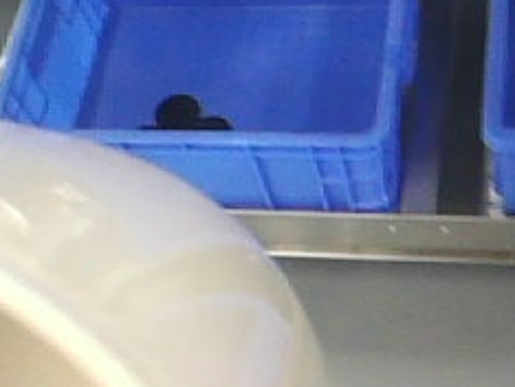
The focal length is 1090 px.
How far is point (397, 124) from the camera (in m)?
1.119
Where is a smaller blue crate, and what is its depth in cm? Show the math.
Position in the image: (269, 14)
Opposite edges: (12, 56), (404, 59)
Size in the image = √((404 - 12)² + (59 - 56)²) = 392 px
Real size ≈ 43.4 cm
Distance from the camera = focal length · real size / size in the image = 1090 · 43.4 / 392 = 120.7 cm
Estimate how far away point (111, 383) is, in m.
0.084
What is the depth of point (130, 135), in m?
1.099
